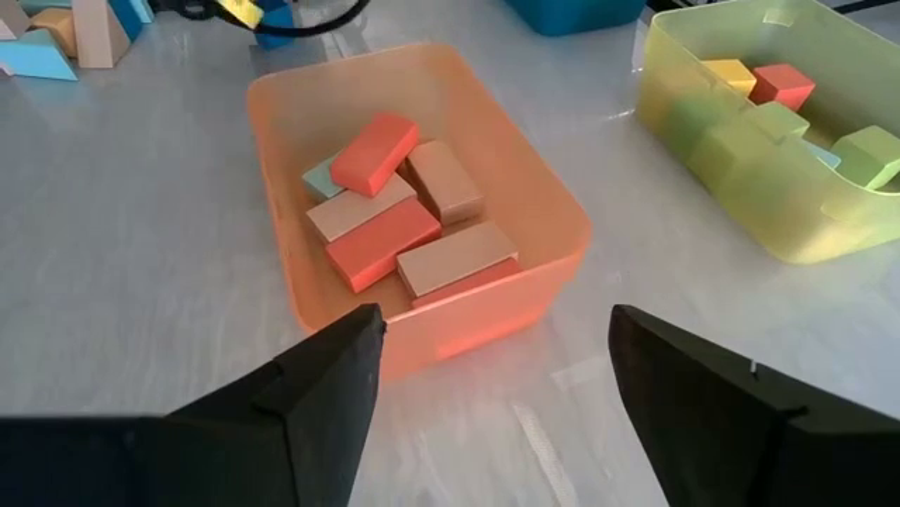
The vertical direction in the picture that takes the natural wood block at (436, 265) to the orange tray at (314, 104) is up.
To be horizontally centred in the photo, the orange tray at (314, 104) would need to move right.
